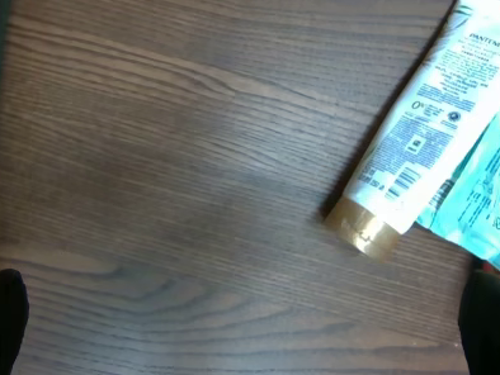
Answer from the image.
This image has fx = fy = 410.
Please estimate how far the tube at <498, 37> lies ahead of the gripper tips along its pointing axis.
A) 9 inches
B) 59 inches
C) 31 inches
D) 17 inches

A)

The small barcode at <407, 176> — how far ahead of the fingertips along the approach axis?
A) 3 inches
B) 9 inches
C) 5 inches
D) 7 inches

D)

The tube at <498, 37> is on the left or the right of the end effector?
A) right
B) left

A)

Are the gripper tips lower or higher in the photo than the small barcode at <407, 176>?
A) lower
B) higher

A)

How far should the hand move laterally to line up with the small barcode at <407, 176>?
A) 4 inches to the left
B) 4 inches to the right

B)

